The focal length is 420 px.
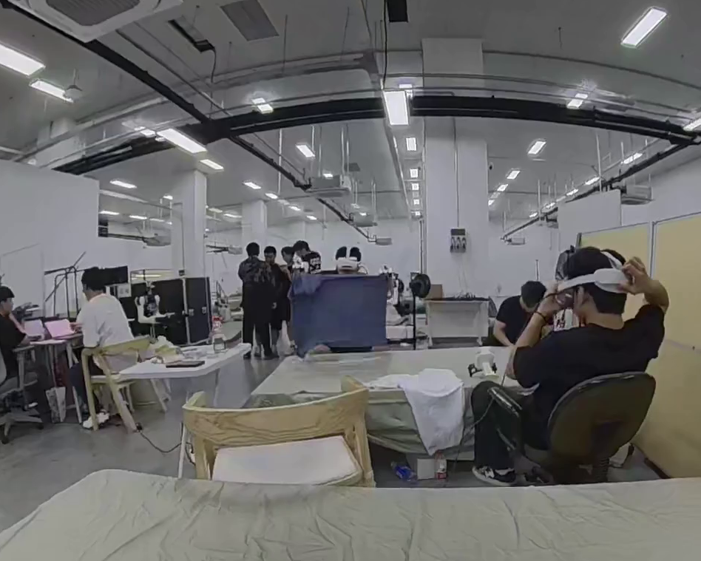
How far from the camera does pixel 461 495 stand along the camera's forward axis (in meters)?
0.897

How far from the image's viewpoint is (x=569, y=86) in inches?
242.40

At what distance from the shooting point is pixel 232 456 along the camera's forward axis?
4.235 feet

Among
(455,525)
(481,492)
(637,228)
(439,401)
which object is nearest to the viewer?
(455,525)

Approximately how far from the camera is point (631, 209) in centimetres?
854.0

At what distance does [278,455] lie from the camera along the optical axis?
4.266 ft

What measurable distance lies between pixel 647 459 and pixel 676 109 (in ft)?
23.266

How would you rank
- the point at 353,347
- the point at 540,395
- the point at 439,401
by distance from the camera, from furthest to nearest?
the point at 353,347
the point at 439,401
the point at 540,395

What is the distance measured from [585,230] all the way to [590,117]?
3.773 m

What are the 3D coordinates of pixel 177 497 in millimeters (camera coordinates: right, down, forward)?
(-475, 539, 947)

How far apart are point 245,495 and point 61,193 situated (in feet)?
20.996

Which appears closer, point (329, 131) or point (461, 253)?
point (461, 253)

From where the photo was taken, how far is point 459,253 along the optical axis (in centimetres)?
639.4

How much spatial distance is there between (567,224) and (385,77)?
13.025 ft

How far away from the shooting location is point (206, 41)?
6.320m

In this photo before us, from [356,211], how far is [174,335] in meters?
4.038

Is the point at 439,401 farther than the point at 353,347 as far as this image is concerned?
No

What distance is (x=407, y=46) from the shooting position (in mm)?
6892

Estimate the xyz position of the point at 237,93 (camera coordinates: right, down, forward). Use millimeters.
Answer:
(-1956, -3236, 6736)

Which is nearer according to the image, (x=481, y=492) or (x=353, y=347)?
(x=481, y=492)

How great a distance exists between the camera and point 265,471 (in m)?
1.171

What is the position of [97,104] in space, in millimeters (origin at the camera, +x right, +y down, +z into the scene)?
(-4984, -3685, 7101)

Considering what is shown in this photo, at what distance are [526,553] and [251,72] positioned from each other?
790.3 centimetres
